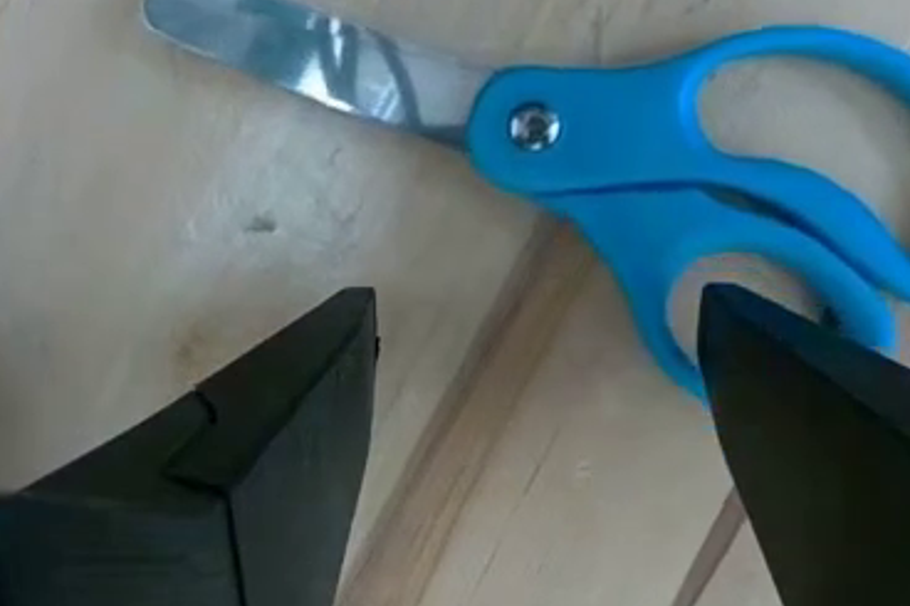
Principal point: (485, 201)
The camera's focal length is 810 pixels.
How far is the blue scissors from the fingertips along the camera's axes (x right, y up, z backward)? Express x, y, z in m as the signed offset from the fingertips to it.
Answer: (0.003, 0.026, -0.001)
